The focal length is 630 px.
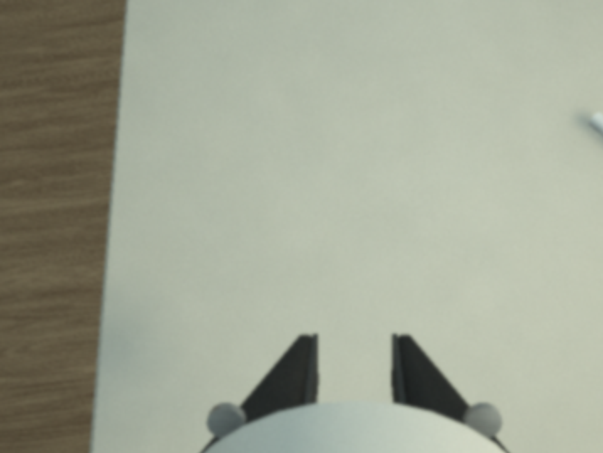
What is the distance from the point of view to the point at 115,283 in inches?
9.30

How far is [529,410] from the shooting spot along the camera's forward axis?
0.649ft

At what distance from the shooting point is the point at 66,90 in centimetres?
110.4

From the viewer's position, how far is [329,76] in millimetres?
264

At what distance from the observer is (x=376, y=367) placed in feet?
0.690

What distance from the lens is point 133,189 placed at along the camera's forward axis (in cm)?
25.2
